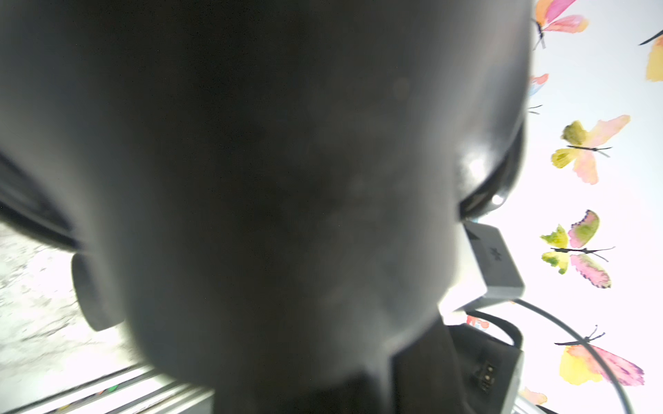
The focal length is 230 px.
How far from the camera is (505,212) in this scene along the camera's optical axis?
22.61 inches

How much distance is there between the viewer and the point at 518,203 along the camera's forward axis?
1.824 feet

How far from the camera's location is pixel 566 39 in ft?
1.58

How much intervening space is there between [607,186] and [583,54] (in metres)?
0.26

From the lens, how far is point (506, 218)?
574 millimetres

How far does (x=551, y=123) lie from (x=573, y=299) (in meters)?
0.37

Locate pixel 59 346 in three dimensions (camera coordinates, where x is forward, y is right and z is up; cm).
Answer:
(23.8, -28.2, -13.1)

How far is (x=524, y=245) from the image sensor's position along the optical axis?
0.55 metres

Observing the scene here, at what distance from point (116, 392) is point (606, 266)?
33.64 inches

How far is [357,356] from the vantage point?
0.06 metres

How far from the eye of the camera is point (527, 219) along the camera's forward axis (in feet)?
1.80

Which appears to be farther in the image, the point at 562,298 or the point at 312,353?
the point at 562,298

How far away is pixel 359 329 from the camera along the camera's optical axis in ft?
0.18

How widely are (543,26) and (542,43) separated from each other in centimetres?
3.3

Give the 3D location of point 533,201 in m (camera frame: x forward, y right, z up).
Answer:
(0.541, 0.466, 0.018)

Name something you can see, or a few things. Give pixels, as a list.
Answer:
- suitcase [251, 143]

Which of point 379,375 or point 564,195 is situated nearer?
point 379,375

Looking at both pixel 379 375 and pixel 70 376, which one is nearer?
pixel 379 375
